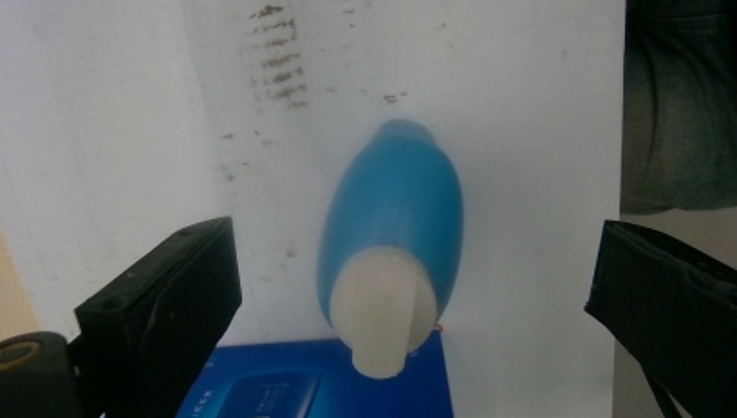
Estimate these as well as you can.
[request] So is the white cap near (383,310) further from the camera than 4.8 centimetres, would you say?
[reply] Yes
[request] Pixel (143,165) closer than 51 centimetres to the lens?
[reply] Yes
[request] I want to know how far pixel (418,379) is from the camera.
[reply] 27.5 centimetres
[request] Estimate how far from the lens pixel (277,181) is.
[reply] 30.5 centimetres
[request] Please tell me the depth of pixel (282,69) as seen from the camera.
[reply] 28.3 centimetres
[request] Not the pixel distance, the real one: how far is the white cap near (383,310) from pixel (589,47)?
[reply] 25.2 centimetres
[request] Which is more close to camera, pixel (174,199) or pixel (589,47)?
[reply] Pixel (589,47)
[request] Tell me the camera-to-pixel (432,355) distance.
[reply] 29.6 centimetres
